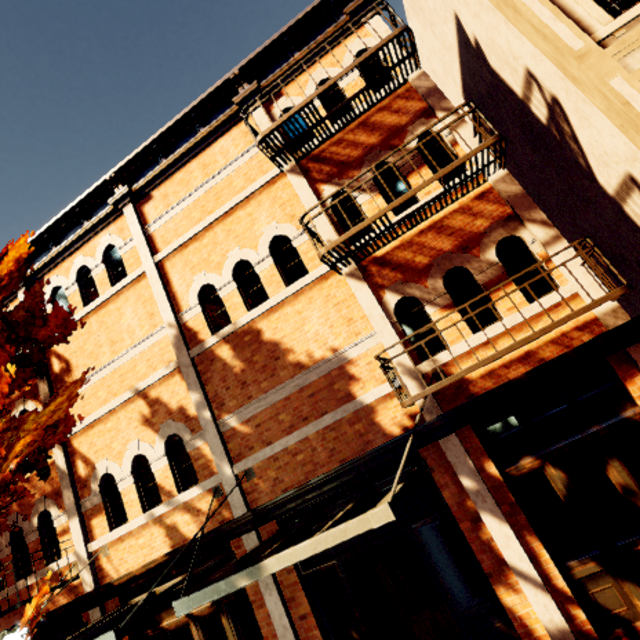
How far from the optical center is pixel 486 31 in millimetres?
8494

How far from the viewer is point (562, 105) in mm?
7792

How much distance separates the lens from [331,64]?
912 centimetres

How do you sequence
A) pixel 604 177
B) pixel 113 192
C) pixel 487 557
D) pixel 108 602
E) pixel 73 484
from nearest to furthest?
pixel 487 557 → pixel 604 177 → pixel 108 602 → pixel 73 484 → pixel 113 192

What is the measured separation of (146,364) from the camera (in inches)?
386

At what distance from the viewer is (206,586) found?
19.2ft

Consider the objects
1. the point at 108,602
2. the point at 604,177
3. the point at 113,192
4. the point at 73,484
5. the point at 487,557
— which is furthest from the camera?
the point at 113,192

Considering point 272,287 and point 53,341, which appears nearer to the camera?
point 53,341

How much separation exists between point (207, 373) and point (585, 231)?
9.07 m

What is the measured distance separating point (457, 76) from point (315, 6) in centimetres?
455

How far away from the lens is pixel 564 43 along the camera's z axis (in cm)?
654

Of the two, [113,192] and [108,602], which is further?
[113,192]

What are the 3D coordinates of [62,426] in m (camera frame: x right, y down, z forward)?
(-4.72, 1.93, 7.94)

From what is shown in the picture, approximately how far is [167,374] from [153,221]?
369 centimetres

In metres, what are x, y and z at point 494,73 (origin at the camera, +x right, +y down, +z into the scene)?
(3.74, -5.36, 9.41)

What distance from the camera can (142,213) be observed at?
34.3 ft

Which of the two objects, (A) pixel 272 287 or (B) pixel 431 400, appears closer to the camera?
(B) pixel 431 400

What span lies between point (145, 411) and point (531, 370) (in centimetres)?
761

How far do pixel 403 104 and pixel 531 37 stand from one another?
7.57ft

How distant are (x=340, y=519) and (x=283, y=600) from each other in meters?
3.22

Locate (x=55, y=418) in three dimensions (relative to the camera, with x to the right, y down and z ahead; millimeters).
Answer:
(-4564, 1672, 7451)

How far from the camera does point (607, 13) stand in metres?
6.57

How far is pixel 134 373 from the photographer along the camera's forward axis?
9896 mm
